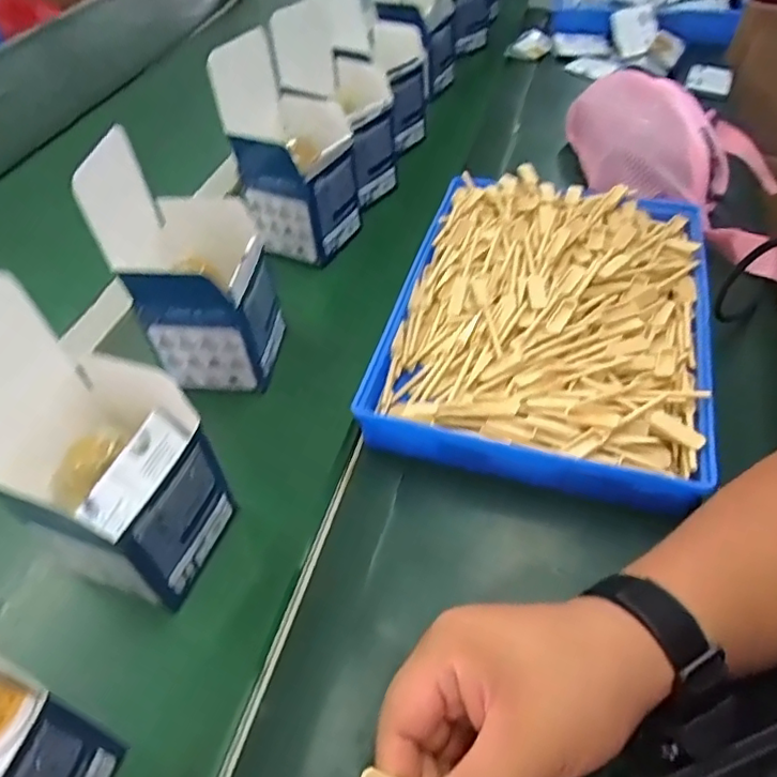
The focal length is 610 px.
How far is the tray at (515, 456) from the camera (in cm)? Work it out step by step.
Endpoints: (350, 408), (715, 410)
Actual size ≈ 29.4 cm
Size in pixels = √((715 - 350)² + (410 - 408)²) = 365 px
Distance from the camera = focal length × actual size / size in pixels = 610 × 29.4 / 365 = 49.1 cm
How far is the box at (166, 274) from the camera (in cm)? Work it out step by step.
Endpoints: (118, 125), (259, 391)
Actual size ≈ 22.5 cm
Size in pixels = √((259 - 118)² + (391 - 125)²) = 301 px
Distance from the camera = focal length × actual size / size in pixels = 610 × 22.5 / 301 = 45.6 cm
